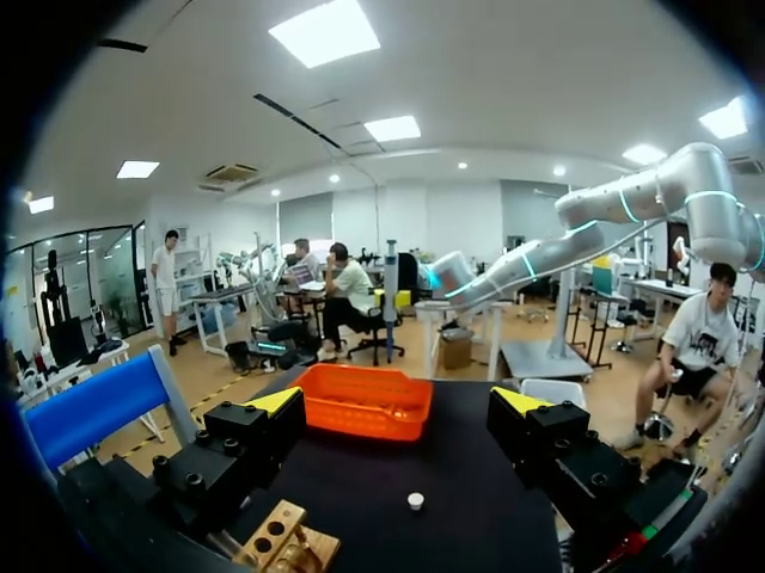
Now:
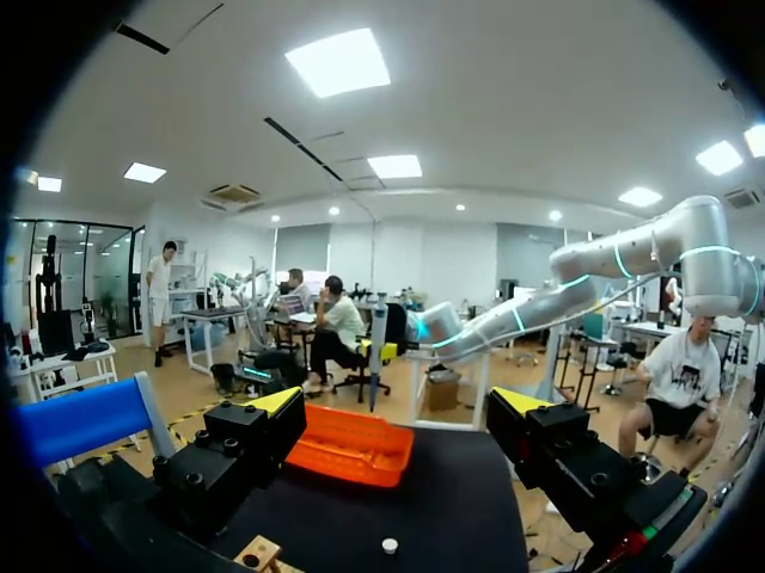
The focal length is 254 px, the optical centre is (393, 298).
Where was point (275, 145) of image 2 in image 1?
[268, 120]
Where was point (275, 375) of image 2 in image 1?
[289, 346]
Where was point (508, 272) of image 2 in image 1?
[514, 229]
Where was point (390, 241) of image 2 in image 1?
[393, 204]
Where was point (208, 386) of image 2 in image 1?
[224, 366]
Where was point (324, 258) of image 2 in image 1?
[328, 226]
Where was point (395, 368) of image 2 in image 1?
[407, 329]
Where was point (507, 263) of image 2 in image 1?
[513, 219]
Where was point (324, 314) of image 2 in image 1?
[333, 281]
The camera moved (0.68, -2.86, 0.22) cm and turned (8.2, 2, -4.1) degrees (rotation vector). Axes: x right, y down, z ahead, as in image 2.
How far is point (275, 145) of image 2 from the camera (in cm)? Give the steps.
Same point in image 1: (268, 120)
Lens distortion: too large to triangulate
Depth ≈ 214.2 cm
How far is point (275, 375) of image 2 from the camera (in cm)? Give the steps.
Same point in image 1: (289, 346)
Lens distortion: too large to triangulate
Depth ≈ 232.5 cm
